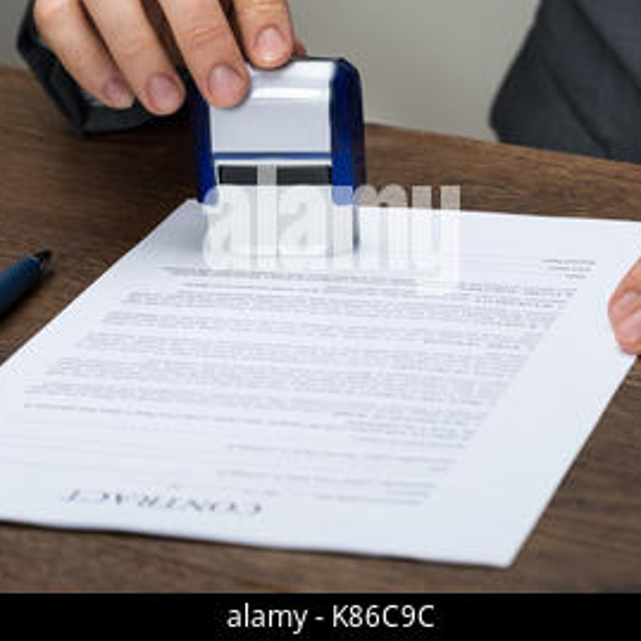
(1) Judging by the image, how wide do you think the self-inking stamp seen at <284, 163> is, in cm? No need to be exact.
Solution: 7 centimeters.
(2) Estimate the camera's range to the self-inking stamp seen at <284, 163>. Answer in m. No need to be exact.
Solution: 0.82 meters.
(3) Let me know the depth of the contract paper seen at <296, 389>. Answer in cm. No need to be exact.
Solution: 73 centimeters.
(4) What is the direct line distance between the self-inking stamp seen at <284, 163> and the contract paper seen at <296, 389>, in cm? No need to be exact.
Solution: 12 centimeters.
